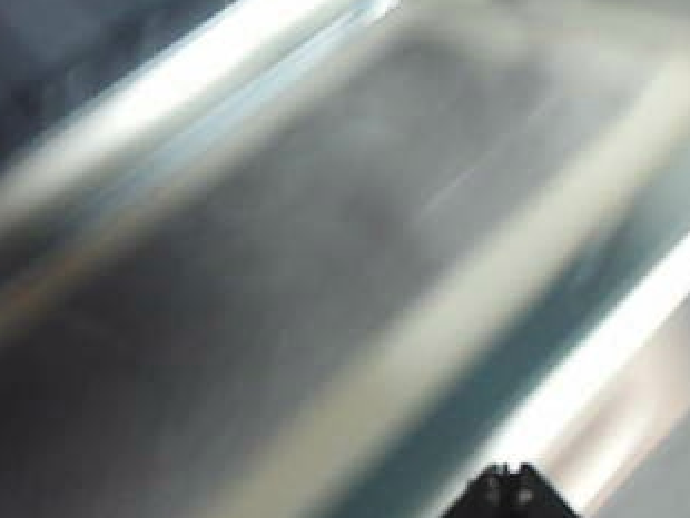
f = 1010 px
Query: Say whether the point at (205, 454) is located less than 42 centimeters from the camera that shot this. (yes/no)
Result: Yes
Query: how far away is the point at (497, 218) from the camera in this shot
Result: ~33.0 centimeters
Query: How far does the point at (301, 194) lie from the point of view of this shot?
Result: ~32.5 centimeters
Query: Check whether the distance from the camera to the point at (399, 265) exceeds 40 centimeters. (yes/no)
Result: No
